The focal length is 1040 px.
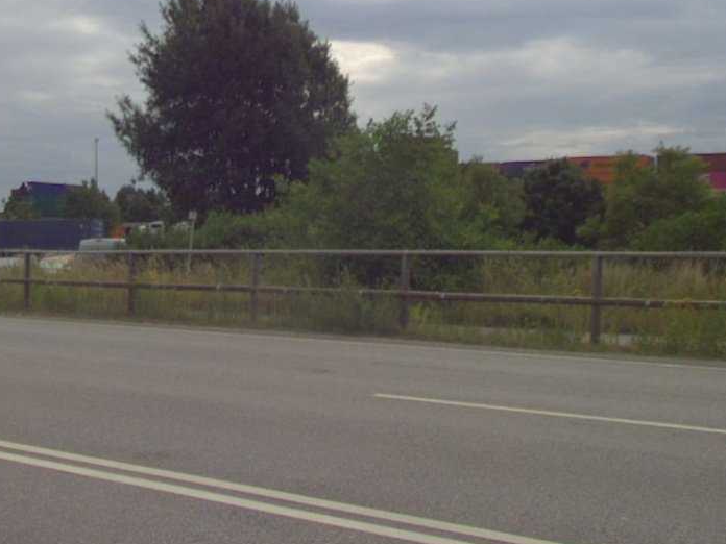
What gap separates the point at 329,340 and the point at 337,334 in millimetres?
362

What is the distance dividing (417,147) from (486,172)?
19.5 m

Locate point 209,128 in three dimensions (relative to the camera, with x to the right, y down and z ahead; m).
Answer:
(-6.38, -5.78, 42.49)

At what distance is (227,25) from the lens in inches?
1708

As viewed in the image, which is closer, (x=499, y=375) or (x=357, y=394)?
(x=357, y=394)

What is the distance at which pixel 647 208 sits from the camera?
39.1 metres

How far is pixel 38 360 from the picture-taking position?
1178cm

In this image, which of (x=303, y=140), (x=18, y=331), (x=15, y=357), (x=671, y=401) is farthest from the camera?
(x=303, y=140)

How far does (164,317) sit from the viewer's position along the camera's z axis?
55.6ft

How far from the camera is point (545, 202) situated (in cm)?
6698

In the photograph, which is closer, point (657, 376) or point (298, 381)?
point (298, 381)

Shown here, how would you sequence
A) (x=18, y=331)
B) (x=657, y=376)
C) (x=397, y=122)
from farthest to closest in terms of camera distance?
(x=397, y=122) → (x=18, y=331) → (x=657, y=376)

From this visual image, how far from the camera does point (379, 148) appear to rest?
21162 mm

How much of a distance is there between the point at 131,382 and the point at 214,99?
33955 millimetres

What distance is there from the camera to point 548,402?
9134 millimetres

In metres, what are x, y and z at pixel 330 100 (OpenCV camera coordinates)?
(-1.44, -7.06, 44.23)

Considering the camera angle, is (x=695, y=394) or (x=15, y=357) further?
(x=15, y=357)

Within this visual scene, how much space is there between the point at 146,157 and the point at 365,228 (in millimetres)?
26562

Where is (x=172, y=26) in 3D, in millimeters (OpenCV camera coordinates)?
(-8500, -10686, 45487)

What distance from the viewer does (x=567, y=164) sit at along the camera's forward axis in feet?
229

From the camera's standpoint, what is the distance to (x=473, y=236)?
808 inches

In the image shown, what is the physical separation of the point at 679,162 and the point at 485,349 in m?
29.7

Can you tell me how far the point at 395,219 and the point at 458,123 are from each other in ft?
7.57
